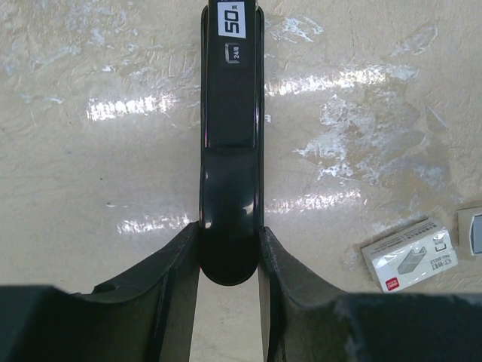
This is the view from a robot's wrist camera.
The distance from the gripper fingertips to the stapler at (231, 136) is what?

About 4.8cm straight-line.

